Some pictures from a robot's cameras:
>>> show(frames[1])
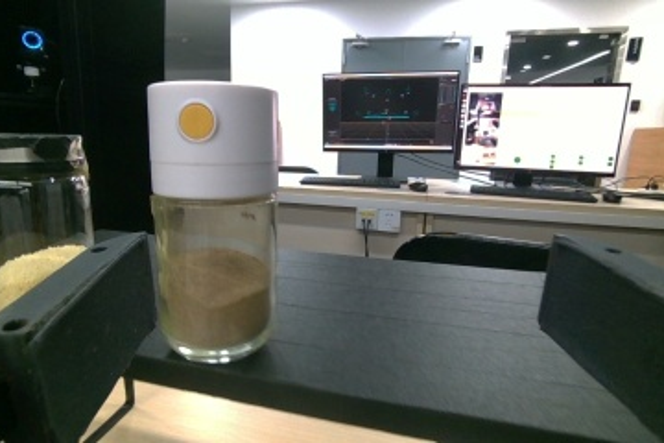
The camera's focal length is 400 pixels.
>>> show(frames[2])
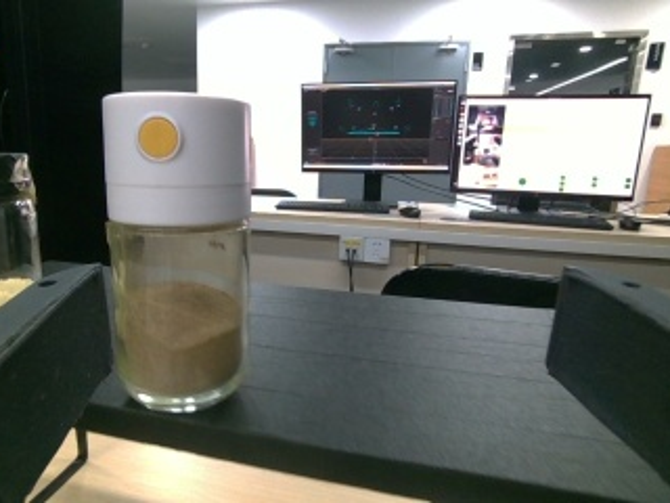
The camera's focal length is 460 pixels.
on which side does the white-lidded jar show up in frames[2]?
Left.
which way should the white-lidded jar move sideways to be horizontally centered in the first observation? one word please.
Right.
